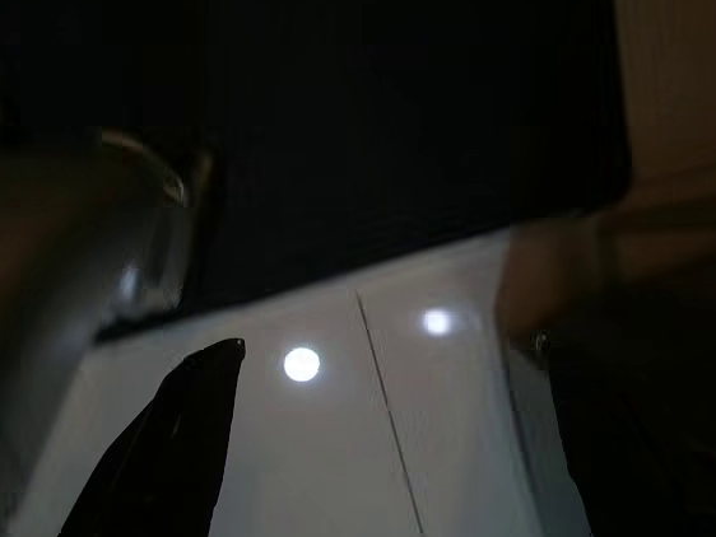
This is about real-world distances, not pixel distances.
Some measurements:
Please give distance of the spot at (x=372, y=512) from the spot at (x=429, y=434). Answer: approximately 139mm
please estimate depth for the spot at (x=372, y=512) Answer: approximately 729mm
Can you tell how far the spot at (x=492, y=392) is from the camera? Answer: approximately 722mm
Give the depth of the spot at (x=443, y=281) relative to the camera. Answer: approximately 680mm
